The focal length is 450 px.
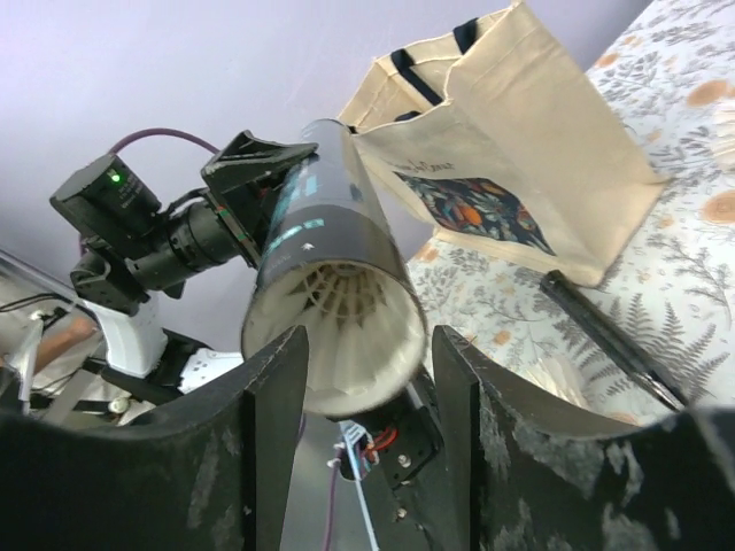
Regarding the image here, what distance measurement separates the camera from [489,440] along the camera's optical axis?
3.05 inches

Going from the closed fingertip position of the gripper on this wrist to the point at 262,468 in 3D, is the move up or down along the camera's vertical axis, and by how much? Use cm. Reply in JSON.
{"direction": "down", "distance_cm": 1.8}

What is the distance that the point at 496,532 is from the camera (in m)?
0.074

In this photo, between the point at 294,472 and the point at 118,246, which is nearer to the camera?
the point at 118,246

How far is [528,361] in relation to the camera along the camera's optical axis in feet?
1.560

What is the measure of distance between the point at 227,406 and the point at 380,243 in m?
0.110

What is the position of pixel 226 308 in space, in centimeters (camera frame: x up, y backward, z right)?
(-4.9, -79.8, -25.8)

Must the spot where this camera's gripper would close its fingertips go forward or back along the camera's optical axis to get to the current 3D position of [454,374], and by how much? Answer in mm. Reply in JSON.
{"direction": "back", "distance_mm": 41}

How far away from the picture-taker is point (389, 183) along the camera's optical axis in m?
0.680

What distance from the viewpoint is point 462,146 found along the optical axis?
40.2 cm

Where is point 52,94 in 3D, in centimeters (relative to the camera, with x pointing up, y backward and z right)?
(25.9, -62.0, -44.6)

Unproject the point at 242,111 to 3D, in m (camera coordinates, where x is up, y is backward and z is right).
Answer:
(0.257, -0.684, -0.197)

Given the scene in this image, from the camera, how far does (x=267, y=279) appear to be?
0.525 feet

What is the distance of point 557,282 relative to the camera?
0.474 m

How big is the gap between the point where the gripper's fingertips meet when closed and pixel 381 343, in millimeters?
35

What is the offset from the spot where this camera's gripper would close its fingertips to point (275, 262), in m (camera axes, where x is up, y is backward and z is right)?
(0.026, -0.018, -0.034)

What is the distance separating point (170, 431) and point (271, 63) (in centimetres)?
70.4

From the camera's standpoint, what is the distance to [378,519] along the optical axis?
49.5 centimetres

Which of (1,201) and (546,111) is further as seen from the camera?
(1,201)

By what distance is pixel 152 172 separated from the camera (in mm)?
696

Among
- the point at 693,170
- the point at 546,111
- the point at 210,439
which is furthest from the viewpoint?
the point at 693,170

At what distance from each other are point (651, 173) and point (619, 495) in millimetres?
510

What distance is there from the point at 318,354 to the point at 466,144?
279 millimetres

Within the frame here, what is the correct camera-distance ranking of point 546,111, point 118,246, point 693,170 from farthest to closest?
point 693,170
point 546,111
point 118,246

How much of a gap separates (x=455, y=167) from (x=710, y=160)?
0.259 meters

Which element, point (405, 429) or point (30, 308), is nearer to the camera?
point (405, 429)

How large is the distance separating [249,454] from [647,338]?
41.1 cm
